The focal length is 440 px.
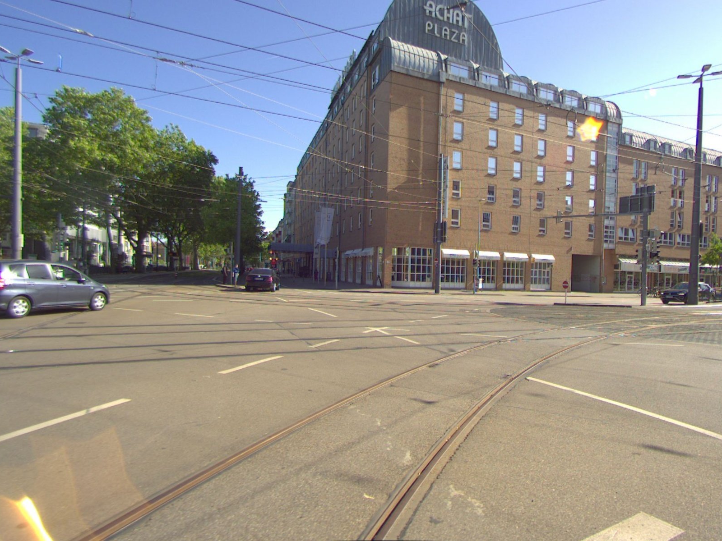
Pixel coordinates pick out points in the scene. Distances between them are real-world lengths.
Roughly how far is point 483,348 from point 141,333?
294 inches

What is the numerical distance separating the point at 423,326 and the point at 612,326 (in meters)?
6.48

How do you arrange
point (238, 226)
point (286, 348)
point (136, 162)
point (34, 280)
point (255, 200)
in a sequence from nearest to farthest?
1. point (286, 348)
2. point (34, 280)
3. point (238, 226)
4. point (255, 200)
5. point (136, 162)

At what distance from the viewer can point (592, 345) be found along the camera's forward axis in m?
9.97

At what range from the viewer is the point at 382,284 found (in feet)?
134

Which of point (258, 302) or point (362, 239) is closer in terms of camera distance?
point (258, 302)

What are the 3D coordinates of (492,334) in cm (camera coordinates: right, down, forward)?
(344, 160, 1142)

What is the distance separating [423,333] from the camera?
1110cm

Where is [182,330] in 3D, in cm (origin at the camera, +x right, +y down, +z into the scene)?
(-426, 138, 1090)

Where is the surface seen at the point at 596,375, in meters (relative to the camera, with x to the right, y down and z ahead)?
(3.68, 1.57, 6.72)

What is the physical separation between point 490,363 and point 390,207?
34.3m

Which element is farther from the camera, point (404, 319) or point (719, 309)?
point (719, 309)

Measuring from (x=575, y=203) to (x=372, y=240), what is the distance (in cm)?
2492

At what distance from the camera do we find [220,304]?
60.1ft

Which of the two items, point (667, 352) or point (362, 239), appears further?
point (362, 239)

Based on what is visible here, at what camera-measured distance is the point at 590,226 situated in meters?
51.5

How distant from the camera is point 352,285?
44.6 m

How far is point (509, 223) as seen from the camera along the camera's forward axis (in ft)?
152

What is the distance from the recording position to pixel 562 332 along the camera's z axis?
12141 mm

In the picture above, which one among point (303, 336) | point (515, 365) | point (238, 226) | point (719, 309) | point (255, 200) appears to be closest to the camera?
point (515, 365)

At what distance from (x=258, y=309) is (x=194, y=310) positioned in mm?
2274

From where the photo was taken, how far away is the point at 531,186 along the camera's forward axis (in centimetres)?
4760

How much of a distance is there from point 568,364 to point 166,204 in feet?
191
